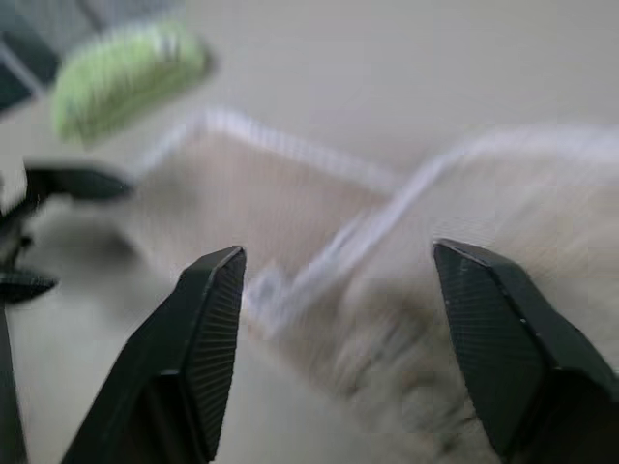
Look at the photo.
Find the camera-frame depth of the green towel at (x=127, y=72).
Looks like 15.8in.
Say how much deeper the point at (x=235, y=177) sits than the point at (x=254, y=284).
About 2.8in further away.
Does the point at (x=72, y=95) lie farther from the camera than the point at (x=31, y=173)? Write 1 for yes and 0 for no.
1
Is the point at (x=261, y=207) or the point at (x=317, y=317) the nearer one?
The point at (x=317, y=317) is in front.
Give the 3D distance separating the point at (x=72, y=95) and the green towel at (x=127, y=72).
Somewhere around 2.7in.
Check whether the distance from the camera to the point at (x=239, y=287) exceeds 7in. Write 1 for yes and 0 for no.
0
